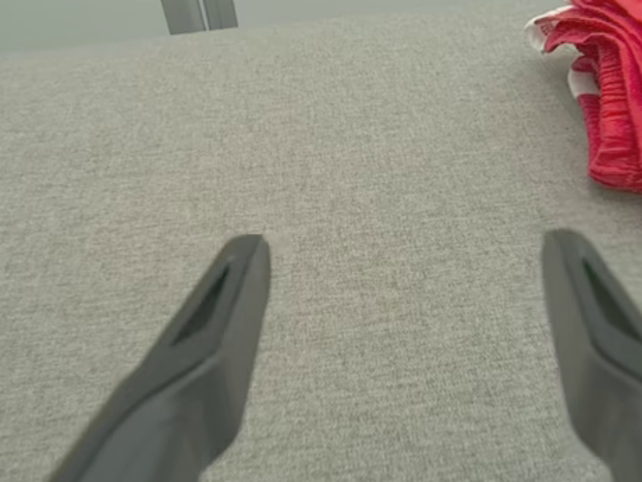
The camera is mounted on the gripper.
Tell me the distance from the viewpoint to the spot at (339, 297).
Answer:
About 23.3 centimeters from the camera.
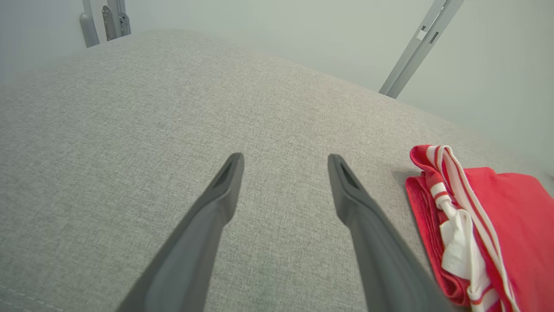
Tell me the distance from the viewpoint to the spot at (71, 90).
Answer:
About 21.5 centimeters from the camera.
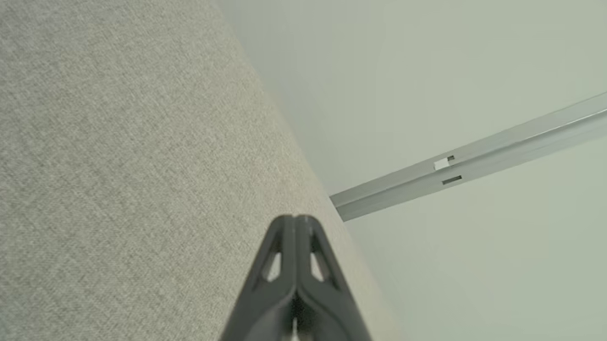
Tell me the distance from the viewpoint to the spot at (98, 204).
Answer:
About 17.6 centimeters from the camera.
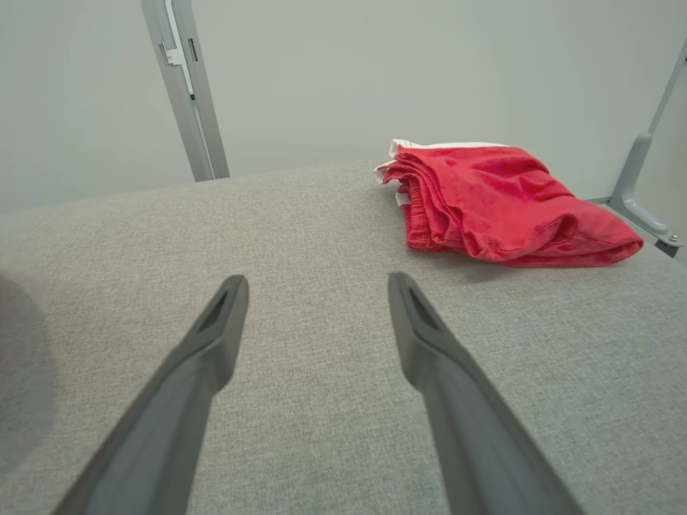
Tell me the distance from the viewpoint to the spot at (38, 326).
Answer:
About 21.8 centimeters from the camera.
